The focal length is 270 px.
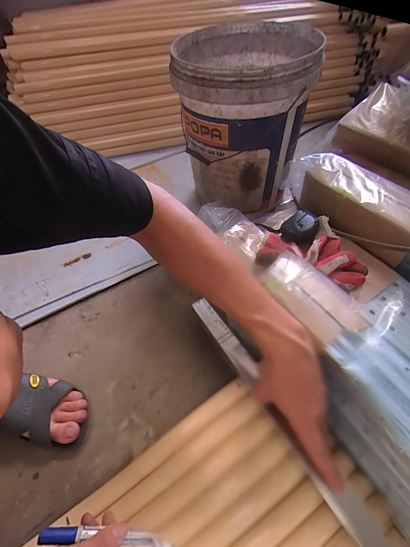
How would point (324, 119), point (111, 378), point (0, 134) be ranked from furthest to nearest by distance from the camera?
point (324, 119), point (111, 378), point (0, 134)

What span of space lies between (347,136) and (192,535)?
914 mm

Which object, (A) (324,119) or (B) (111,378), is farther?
(A) (324,119)

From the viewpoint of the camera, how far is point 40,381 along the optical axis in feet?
1.54

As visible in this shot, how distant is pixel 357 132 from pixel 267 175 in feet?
1.00

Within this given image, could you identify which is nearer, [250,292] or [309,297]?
[250,292]

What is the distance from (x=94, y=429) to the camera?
0.46 m

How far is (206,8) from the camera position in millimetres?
810

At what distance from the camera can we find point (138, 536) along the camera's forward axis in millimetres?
318

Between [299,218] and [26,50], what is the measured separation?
1352 millimetres

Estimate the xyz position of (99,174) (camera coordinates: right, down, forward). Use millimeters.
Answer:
(-98, -92, 252)

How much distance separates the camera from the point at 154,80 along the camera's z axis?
897mm

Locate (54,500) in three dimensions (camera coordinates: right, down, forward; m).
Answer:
(-0.224, 0.337, 0.401)

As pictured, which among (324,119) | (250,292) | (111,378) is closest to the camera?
(250,292)

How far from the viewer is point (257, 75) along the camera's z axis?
0.46 m

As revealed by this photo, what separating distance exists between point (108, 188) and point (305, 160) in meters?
0.50

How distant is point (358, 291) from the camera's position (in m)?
0.47

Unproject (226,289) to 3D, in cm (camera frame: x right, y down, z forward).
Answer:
(2.7, 2.0, 34.2)

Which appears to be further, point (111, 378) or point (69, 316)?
point (69, 316)

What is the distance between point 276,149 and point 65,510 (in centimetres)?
72.9

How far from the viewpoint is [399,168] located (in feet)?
2.20

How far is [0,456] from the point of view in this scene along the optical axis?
1.457 ft

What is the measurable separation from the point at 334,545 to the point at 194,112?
28.26 inches
